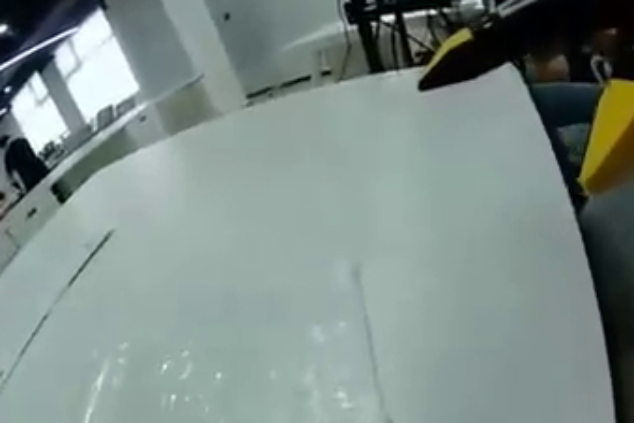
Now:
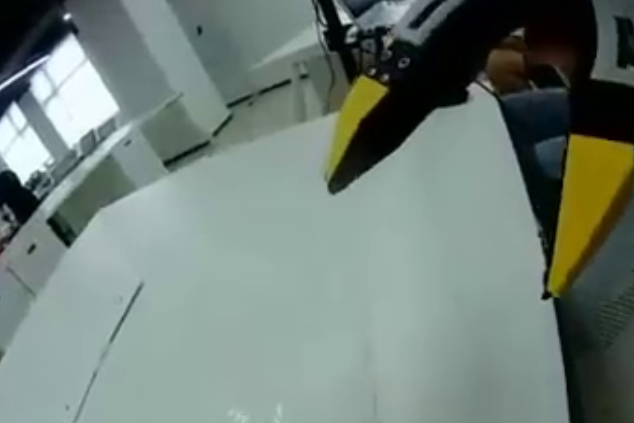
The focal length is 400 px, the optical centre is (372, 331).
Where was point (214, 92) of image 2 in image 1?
[235, 79]
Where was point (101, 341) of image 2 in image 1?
[60, 287]
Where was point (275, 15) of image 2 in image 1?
[302, 10]
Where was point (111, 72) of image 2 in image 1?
[135, 49]
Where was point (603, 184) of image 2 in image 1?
moved
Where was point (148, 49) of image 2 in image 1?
[173, 29]
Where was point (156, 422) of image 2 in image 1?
[84, 368]
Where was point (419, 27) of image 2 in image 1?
moved
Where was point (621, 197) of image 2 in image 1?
moved
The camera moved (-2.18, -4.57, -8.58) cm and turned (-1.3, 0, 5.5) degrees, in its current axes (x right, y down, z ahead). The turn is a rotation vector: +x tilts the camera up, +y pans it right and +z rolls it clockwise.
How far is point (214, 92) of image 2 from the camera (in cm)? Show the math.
In image 1: (235, 79)
Lens distortion: too large to triangulate
Estimated depth ≈ 341.8 cm
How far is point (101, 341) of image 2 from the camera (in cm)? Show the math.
In image 1: (60, 287)
Lens distortion: too large to triangulate
Estimated depth ≈ 52.0 cm
